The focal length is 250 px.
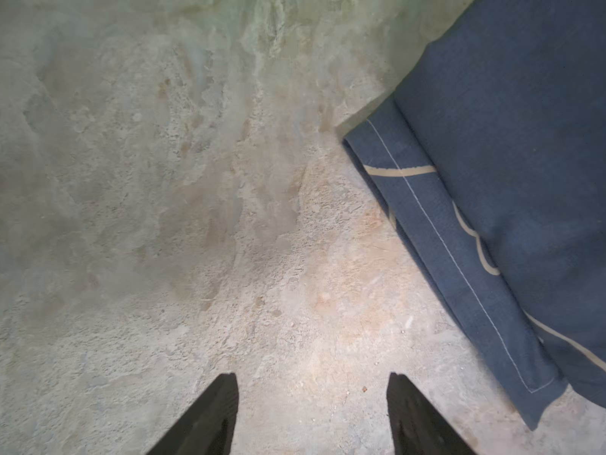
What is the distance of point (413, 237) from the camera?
163mm

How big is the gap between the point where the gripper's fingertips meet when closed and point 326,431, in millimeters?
109

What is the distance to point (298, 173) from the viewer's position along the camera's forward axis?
15.9 cm

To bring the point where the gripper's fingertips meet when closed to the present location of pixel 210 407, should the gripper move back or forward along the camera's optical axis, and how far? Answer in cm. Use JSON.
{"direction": "back", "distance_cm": 2.3}

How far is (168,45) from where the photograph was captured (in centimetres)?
15.1

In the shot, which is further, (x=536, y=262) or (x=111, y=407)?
(x=111, y=407)

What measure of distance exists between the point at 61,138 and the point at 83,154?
0.014 metres

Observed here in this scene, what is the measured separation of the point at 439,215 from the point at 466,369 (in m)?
0.106

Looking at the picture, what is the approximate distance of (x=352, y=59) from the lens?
0.155 metres

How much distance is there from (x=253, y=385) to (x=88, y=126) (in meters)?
0.174

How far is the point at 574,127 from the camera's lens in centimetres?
10.1

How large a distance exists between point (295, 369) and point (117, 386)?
10.9cm

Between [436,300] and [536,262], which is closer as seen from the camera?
[536,262]

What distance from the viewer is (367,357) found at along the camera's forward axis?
168 millimetres

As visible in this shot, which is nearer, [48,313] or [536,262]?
[536,262]

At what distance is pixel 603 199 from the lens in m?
0.104

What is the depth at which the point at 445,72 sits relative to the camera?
125mm

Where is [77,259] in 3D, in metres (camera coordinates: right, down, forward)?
(-0.130, 0.017, 0.156)

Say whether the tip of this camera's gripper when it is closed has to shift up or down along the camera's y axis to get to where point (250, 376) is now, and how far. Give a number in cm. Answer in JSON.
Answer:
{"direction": "down", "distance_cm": 3.8}

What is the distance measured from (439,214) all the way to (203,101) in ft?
0.527

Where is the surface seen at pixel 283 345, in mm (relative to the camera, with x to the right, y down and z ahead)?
(-12, 71, 165)

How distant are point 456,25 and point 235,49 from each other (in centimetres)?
11.7

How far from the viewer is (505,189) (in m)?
0.130

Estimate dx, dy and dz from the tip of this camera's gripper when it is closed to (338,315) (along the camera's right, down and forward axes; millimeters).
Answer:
(18, 2, 71)

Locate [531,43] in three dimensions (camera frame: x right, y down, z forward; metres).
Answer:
(0.095, -0.071, 0.100)
